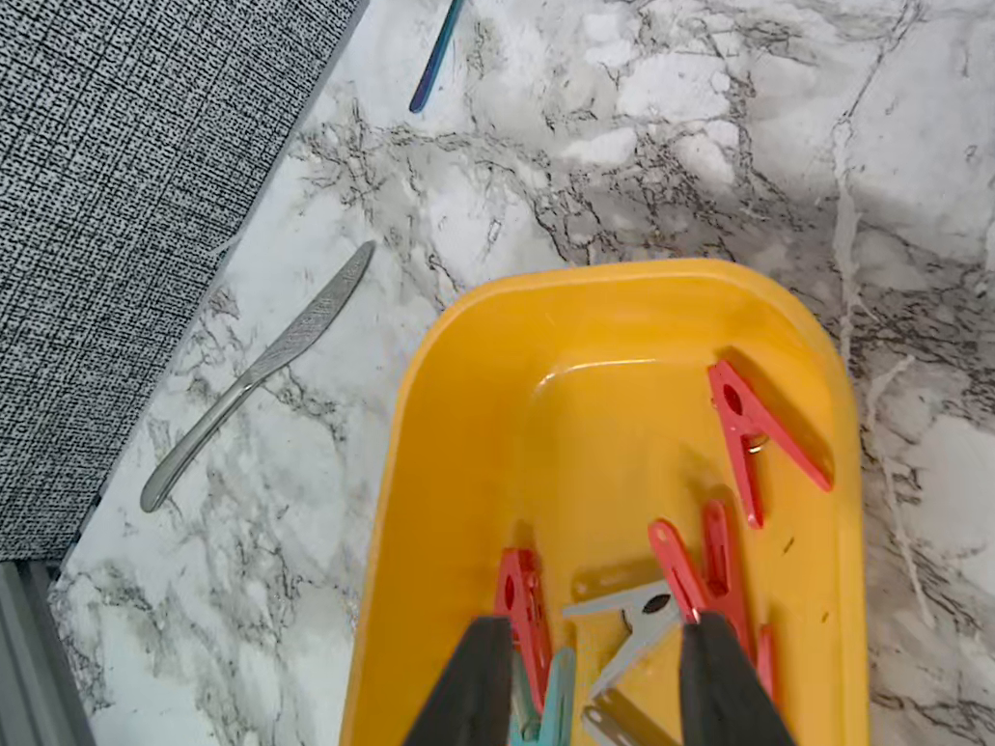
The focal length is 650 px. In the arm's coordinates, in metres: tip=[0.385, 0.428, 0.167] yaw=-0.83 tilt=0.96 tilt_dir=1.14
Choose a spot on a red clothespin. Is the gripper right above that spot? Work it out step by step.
Red clothespin: at (516, 589)
Going straight down, the gripper lands at: (810, 615)
Offset right in the image ≈ -0.111 m
Offset up in the image ≈ 0.005 m
Image right, in the arm's axes = (cos(yaw), sin(yaw)) = (cos(-0.83), sin(-0.83)) = (0.675, -0.738)
Image up, in the arm's axes = (-sin(yaw), cos(yaw)) = (0.738, 0.675)
Move = offset right · image right + offset up · image up = -0.111 · (0.675, -0.738) + 0.005 · (0.738, 0.675) = (-0.071, 0.085) m
New position = tip + move = (0.385, 0.428) + (-0.071, 0.085) = (0.314, 0.513) m
Distance to move = √((-0.071)² + 0.085²) = 0.111 m
Lined up (within 0.02 m)? 0.111 ≥ 0.02, so no
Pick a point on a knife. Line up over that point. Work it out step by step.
Knife: at (311, 323)
Going straight down, the gripper lands at: (810, 615)
Offset right in the image ≈ -0.274 m
Offset up in the image ≈ 0.138 m
Image right, in the arm's axes = (cos(yaw), sin(yaw)) = (cos(-0.83), sin(-0.83)) = (0.675, -0.738)
Image up, in the arm's axes = (-sin(yaw), cos(yaw)) = (0.738, 0.675)
Move = offset right · image right + offset up · image up = -0.274 · (0.675, -0.738) + 0.138 · (0.738, 0.675) = (-0.083, 0.295) m
New position = tip + move = (0.385, 0.428) + (-0.083, 0.295) = (0.302, 0.723) m
Distance to move = √((-0.083)² + 0.295²) = 0.306 m
Already lined up (within 0.02 m)? 0.306 ≥ 0.02, so no
